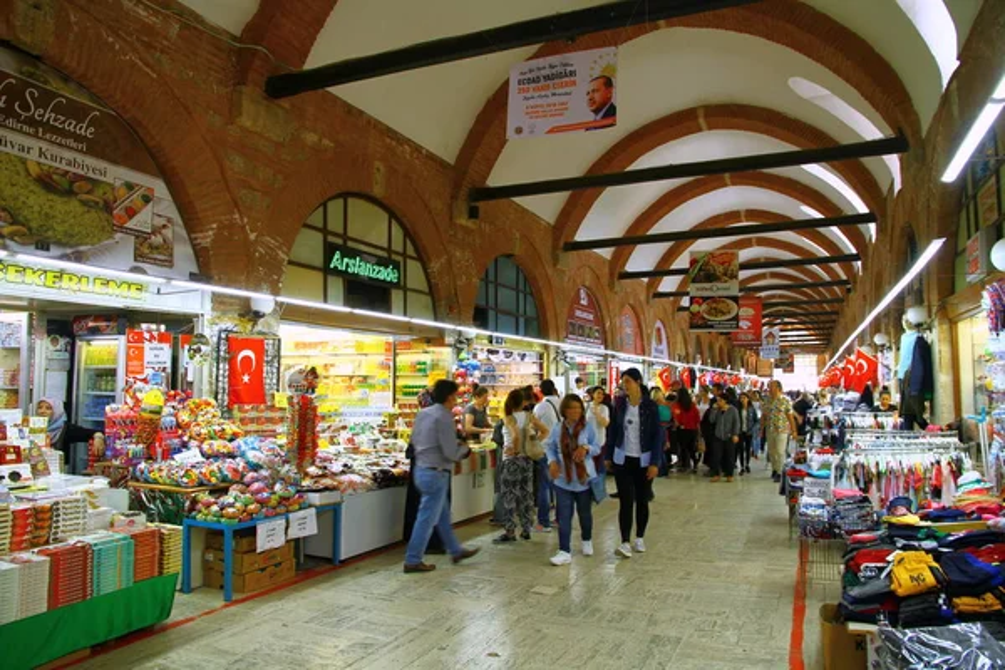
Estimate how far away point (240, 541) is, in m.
5.391
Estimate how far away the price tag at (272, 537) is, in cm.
544.9
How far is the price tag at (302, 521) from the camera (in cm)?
573.8
